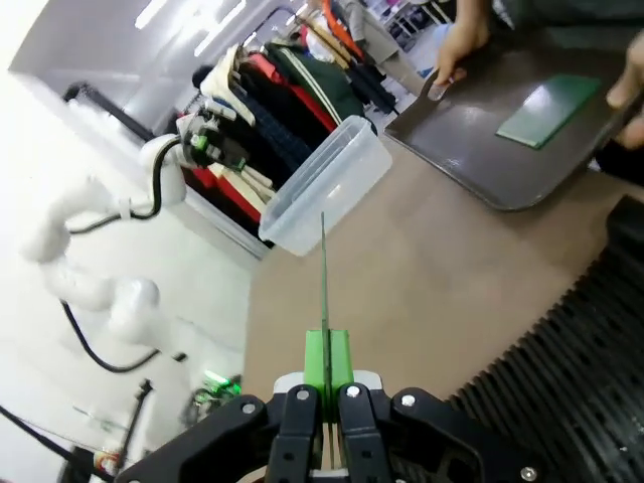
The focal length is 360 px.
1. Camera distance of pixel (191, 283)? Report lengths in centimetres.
About 201.4 centimetres.
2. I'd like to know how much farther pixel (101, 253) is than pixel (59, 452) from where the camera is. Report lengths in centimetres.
About 131.6 centimetres.
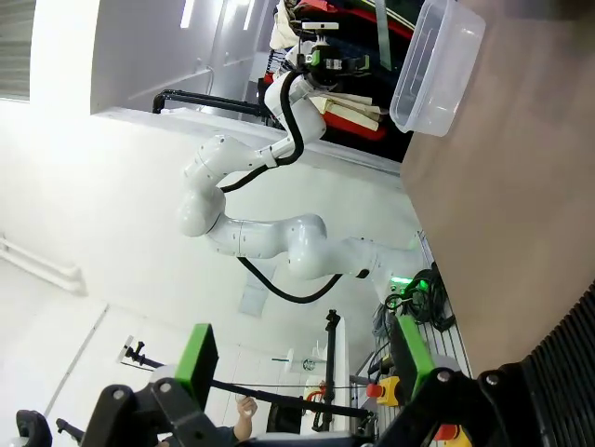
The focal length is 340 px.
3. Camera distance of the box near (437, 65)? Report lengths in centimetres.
About 57.0 centimetres.
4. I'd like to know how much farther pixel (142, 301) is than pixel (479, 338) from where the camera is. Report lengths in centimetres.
About 238.1 centimetres.
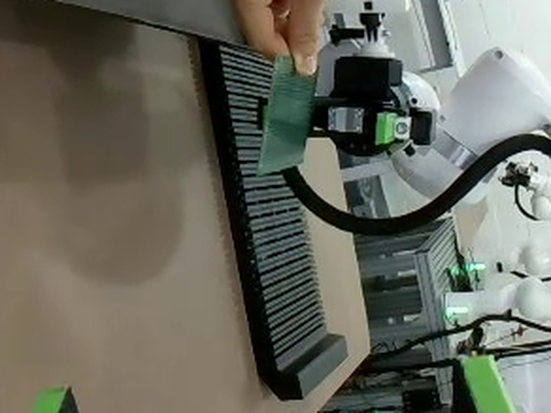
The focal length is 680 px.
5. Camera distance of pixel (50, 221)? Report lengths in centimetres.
About 48.3 centimetres.
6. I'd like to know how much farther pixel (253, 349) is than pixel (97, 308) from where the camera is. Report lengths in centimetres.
About 23.6 centimetres.
